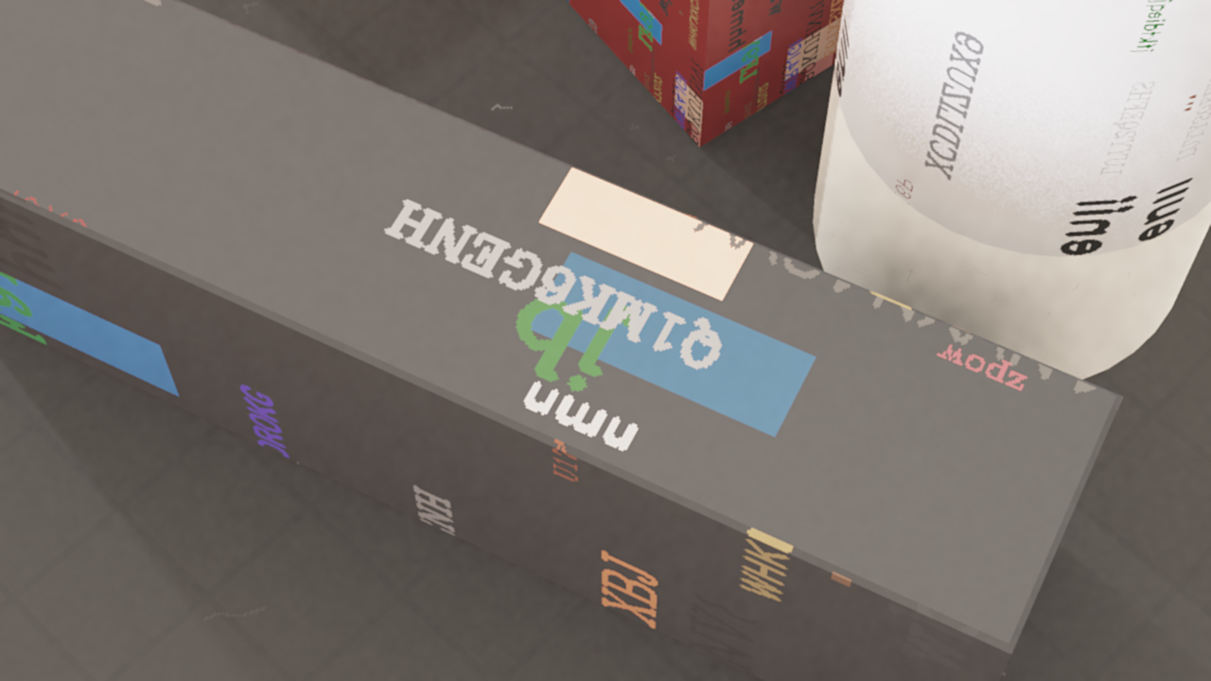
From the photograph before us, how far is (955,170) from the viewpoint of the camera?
0.944 feet

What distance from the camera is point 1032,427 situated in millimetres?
276

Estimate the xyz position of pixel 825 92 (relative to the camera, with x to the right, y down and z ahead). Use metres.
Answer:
(0.037, -0.041, 0.359)

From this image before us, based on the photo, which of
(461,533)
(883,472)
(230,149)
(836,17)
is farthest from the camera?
(836,17)

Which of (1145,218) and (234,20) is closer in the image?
(1145,218)

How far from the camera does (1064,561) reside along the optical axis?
319 mm

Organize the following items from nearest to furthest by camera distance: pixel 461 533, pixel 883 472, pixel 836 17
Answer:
1. pixel 883 472
2. pixel 461 533
3. pixel 836 17

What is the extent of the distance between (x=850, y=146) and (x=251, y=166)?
0.085 meters

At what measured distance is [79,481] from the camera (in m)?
0.325

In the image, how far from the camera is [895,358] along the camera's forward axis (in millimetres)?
281

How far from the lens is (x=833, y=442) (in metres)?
0.275

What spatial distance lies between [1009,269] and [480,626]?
0.092 meters

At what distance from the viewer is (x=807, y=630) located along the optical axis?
0.286 meters

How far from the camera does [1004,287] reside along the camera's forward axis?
306 millimetres

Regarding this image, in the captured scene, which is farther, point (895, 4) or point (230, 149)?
point (230, 149)

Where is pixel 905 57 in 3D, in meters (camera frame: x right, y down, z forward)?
(0.039, -0.037, 0.278)

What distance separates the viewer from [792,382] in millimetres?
279

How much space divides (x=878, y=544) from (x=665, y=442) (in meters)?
0.030

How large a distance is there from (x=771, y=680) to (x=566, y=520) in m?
0.040

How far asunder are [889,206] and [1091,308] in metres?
0.034

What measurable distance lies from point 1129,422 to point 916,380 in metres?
0.065

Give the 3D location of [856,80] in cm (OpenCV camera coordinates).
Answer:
(3.5, -3.6, 29.7)
